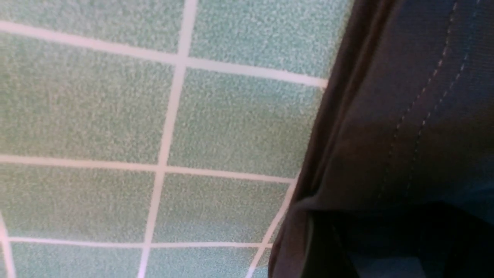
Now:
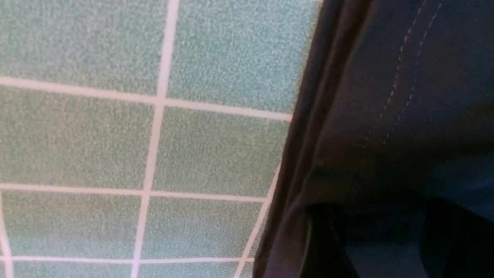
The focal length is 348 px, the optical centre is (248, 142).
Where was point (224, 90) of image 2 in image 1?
[258, 47]
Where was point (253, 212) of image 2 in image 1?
[279, 195]
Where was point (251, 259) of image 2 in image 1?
[271, 246]
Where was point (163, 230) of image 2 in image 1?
[178, 211]
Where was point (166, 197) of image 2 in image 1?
[183, 175]
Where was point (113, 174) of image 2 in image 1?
[124, 146]
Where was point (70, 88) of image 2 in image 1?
[74, 38]
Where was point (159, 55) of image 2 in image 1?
out of view
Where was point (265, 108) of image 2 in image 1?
[303, 71]
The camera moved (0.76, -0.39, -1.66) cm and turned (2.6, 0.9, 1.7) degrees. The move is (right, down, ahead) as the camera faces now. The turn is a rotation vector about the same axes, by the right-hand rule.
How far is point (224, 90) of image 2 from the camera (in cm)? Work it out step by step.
Match in image 1: (258, 47)
Lens distortion: small
Corrected for the turn = (258, 47) rotated by (-2.6, -0.9, -1.7) degrees = (250, 64)
Parallax in x = 250 - 224 = 26 px
Pixels from centre = 250 - 248 = 2 px
Depth = (focal length × move right - pixels from centre × move ahead) / parallax = (348 × 0.76 - 2 × (-1.66)) / 26 = (264.48 - (-3.32)) / 26 = 267.8 / 26 = 10.3 cm
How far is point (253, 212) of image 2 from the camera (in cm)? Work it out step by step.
Match in image 1: (279, 195)
Lens distortion: small
Corrected for the turn = (279, 195) rotated by (-2.6, -0.9, -1.7) degrees = (276, 210)
Parallax in x = 276 - 253 = 23 px
Pixels from centre = 276 - 248 = 28 px
Depth = (focal length × move right - pixels from centre × move ahead) / parallax = (348 × 0.76 - 28 × (-1.66)) / 23 = (264.48 - (-46.48)) / 23 = 310.96 / 23 = 13.5 cm
